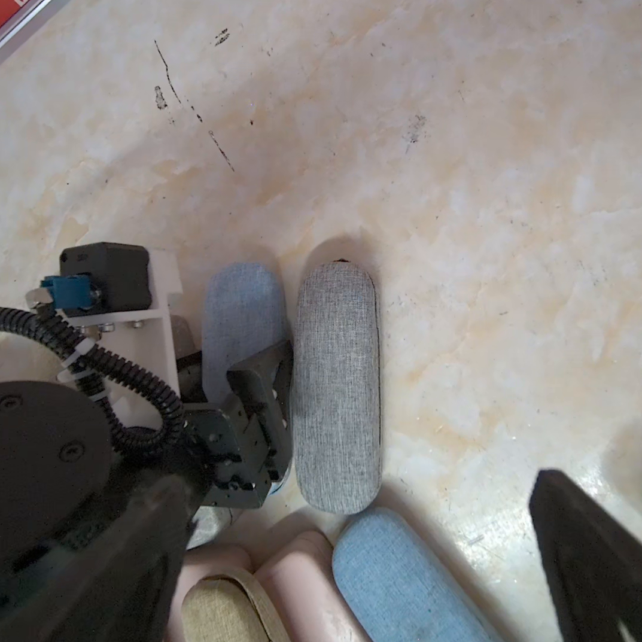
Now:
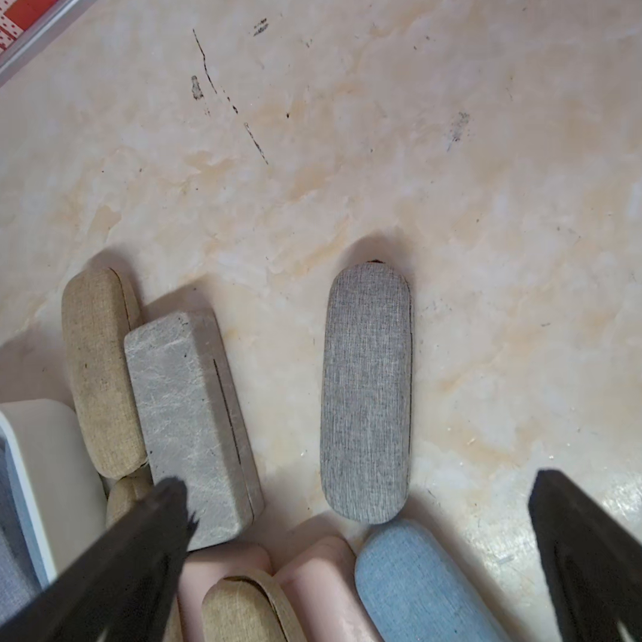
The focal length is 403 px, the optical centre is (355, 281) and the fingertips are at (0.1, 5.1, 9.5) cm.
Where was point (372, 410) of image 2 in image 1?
[342, 404]
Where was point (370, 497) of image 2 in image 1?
[344, 488]
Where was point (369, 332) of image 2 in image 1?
[336, 328]
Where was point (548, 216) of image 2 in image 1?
[502, 210]
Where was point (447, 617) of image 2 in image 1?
[421, 597]
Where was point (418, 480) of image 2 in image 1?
[390, 469]
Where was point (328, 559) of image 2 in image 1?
[307, 553]
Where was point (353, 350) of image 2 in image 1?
[322, 347]
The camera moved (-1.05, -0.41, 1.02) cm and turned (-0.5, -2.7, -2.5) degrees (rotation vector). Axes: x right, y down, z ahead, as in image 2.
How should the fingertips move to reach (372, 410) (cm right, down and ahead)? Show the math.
In image 1: (342, 404)
Lens distortion: small
With the camera's turn undone = (342, 404) rotated by (0.5, 2.7, 2.5) degrees = (356, 400)
Disparity in x = 356 - 372 = -16 px
Pixels from centre = 356 - 355 = 1 px
Depth = (focal length * move right - pixels from centre * move ahead) / disparity = (403 * (-1.05) - 1 * 1.02) / (-16) = (-423.15 - 1.02) / (-16) = -424.17 / (-16) = 26.5 cm
Right of the camera ~ 1.1 cm
Down from the camera ~ 7.9 cm
From the fingertips = (right, down, depth) - fingertips = (1.1, 7.9, 26.5) - (0.1, 5.1, 9.5) = (1.0, 2.8, 17.0) cm
Is that point where the fingertips would close? no
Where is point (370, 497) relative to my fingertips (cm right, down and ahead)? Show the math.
In image 1: (344, 488)
Lens distortion: small
With the camera's turn undone = (344, 488) rotated by (0.5, 2.7, 2.5) degrees = (354, 483)
Disparity in x = 354 - 370 = -16 px
Pixels from centre = 354 - 355 = -1 px
Depth = (focal length * move right - pixels from centre * move ahead) / disparity = (403 * (-1.05) - (-1) * 1.02) / (-16) = (-423.15 - (-1.02)) / (-16) = -422.13 / (-16) = 26.4 cm
Right of the camera ~ 1.0 cm
Down from the camera ~ 13.2 cm
From the fingertips = (right, down, depth) - fingertips = (1.0, 13.2, 26.4) - (0.1, 5.1, 9.5) = (0.9, 8.1, 16.9) cm
Is that point where the fingertips would close? no
